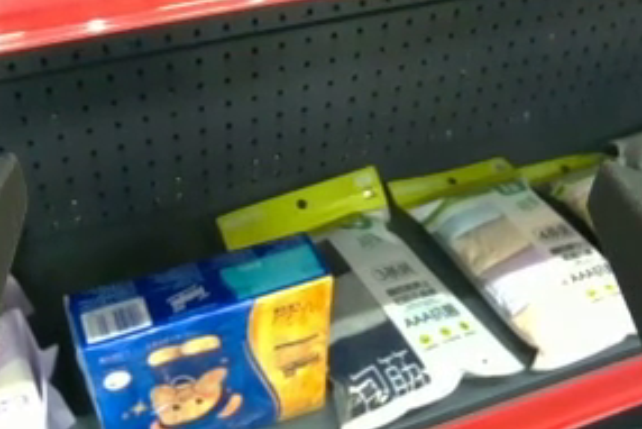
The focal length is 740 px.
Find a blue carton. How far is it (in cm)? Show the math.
Pixel: (198, 351)
Opposite edges: (87, 388), (329, 319)
Span in the image = sqrt((329 - 87)^2 + (388 - 319)^2) = 252 px
True span ≈ 16.0 cm
Depth = focal length * true span / span in the image = 740 * 16.0 / 252 = 47.0 cm
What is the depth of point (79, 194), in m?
0.636
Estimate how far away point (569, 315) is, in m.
0.591
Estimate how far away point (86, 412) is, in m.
0.555
